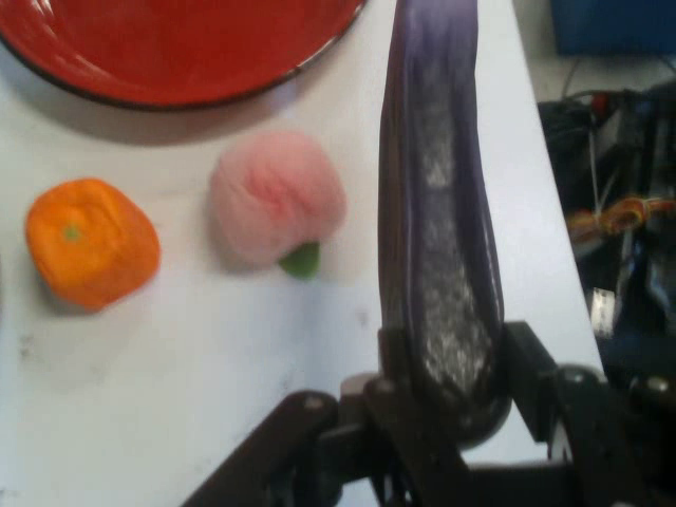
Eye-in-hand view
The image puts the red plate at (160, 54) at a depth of 15.1 in.
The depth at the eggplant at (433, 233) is 7.2 in.
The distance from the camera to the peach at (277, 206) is 12.0 in.
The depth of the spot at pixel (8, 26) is 13.9 in.
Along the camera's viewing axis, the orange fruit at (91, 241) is 12.0 in out.
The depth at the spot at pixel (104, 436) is 13.0 in.
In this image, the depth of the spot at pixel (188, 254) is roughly 14.1 in.
